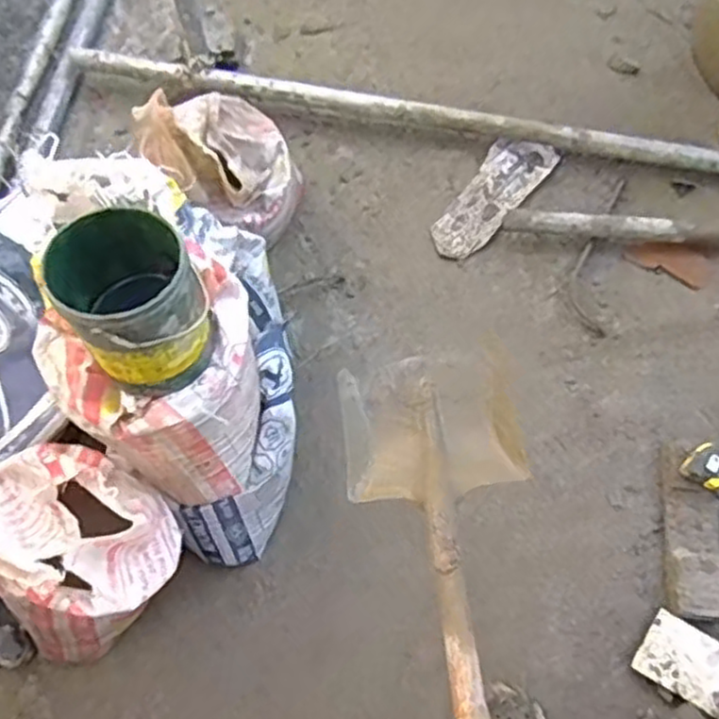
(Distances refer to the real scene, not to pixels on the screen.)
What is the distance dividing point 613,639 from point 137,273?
1.05 metres

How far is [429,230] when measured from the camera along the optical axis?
1682 mm

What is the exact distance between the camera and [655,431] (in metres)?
1.49

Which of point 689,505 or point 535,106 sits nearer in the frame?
point 689,505

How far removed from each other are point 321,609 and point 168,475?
17.57 inches

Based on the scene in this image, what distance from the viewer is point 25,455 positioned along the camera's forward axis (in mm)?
1127

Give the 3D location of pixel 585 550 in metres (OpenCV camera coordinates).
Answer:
(0.445, 0.377, 1.398)

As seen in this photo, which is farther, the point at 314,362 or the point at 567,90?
the point at 567,90

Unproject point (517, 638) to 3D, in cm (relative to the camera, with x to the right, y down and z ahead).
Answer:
(30.3, 53.5, 135.2)

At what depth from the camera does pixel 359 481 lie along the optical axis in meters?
0.96

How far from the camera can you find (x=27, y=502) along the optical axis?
3.857 ft

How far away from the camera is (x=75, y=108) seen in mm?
1818

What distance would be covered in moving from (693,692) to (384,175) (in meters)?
1.26

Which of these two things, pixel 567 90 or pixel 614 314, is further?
pixel 567 90

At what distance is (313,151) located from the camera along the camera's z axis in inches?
70.06

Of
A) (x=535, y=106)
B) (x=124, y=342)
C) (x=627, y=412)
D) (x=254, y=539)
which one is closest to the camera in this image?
(x=124, y=342)

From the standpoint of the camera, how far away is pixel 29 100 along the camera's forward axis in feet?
5.87

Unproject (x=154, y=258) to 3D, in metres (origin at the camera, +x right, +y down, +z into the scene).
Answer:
(-0.282, -0.136, 1.050)

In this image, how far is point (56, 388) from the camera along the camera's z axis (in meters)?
1.06

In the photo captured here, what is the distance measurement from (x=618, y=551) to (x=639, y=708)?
287 millimetres

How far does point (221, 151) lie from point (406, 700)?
1.05 m

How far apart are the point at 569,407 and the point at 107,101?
1283mm

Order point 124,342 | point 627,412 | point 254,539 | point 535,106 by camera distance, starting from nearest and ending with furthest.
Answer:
point 124,342
point 254,539
point 627,412
point 535,106
